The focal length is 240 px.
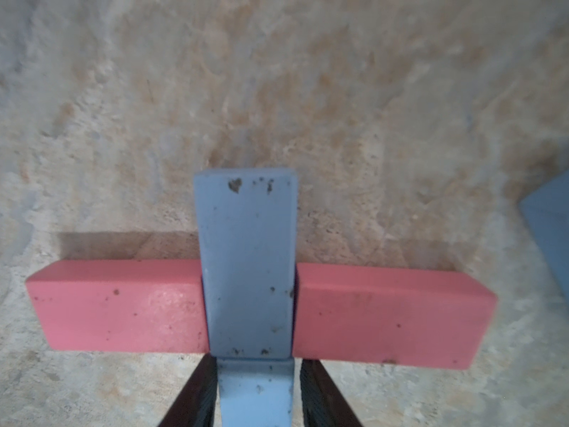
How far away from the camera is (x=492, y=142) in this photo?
0.081m

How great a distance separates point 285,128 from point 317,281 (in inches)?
1.80

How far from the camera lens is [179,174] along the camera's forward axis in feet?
0.252

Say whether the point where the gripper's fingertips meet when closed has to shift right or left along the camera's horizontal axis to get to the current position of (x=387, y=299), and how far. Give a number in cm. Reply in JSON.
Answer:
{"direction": "right", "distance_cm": 4.2}

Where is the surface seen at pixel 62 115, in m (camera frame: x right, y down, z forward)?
(-0.070, -0.029, 0.069)

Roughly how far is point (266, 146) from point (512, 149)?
0.074 meters

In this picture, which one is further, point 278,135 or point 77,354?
point 77,354

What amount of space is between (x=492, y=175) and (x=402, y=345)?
0.190 ft

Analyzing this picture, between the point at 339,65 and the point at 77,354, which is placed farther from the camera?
the point at 77,354

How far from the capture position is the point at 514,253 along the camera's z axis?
92 mm

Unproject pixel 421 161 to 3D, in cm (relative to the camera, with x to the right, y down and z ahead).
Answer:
(4.2, -1.5, 8.1)

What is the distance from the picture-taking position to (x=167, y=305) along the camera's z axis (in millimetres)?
74

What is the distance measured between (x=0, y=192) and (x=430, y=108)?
144 mm

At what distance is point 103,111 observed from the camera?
70 mm

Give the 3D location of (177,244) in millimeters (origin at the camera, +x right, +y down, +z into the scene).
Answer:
(-40, 11, 84)

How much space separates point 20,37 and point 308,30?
3.24 inches

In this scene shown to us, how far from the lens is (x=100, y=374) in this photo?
3.94 inches

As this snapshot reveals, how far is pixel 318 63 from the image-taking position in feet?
0.234

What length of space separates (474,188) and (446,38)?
42 mm

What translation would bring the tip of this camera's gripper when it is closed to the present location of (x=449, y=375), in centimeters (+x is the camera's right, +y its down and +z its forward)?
(8.0, 0.9, 1.6)

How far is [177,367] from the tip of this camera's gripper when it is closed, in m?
0.040

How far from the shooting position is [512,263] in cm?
9.3

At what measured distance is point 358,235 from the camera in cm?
8.7

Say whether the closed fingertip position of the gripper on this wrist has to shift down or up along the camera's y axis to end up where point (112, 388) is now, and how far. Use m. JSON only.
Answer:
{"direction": "down", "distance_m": 0.023}
